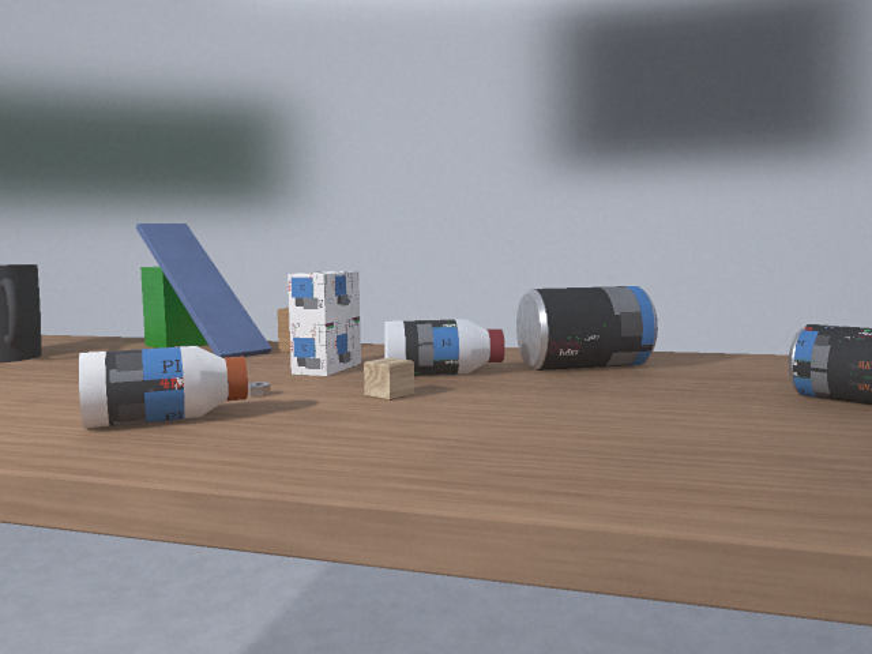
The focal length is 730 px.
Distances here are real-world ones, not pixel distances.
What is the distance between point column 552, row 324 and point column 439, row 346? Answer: 9.9 cm.
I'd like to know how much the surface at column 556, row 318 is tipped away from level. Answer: 68°.
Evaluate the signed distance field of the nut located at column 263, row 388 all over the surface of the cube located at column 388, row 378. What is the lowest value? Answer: 7.6 cm.
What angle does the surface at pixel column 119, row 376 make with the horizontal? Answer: 63°.
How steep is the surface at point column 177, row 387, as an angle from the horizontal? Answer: 87°.
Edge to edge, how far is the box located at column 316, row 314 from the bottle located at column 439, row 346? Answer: 4.0 cm.
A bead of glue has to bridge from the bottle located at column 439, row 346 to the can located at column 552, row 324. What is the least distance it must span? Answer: 2.5 cm.
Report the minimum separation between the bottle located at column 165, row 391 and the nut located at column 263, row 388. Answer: 4.0 cm.
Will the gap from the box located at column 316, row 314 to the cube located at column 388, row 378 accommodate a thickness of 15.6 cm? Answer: No.
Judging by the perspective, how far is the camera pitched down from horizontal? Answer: 6°.
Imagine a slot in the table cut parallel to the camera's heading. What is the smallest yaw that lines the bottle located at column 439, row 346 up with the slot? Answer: 83°.
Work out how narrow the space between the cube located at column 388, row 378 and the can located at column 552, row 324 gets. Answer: 12.9 cm.
